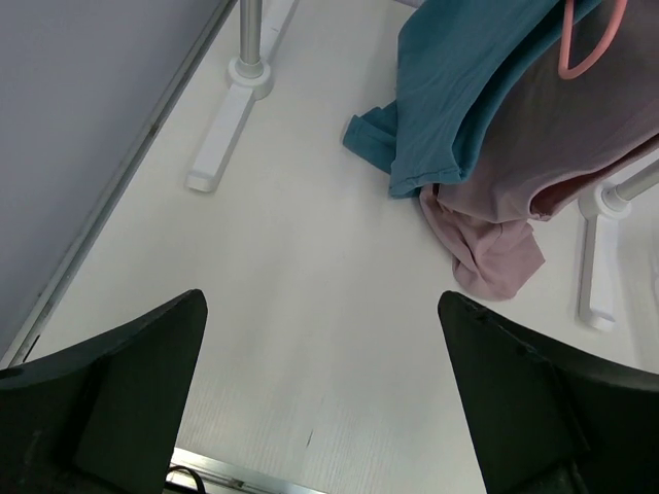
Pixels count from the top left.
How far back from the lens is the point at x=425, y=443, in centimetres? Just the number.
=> 40.4
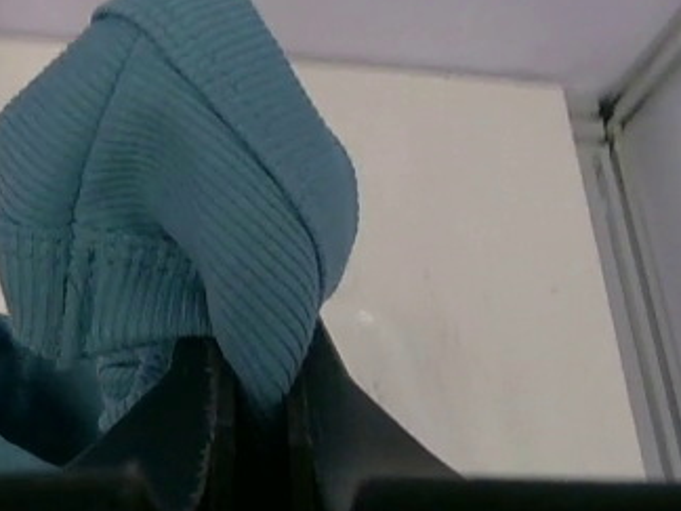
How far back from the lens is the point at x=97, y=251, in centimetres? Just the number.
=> 11.7
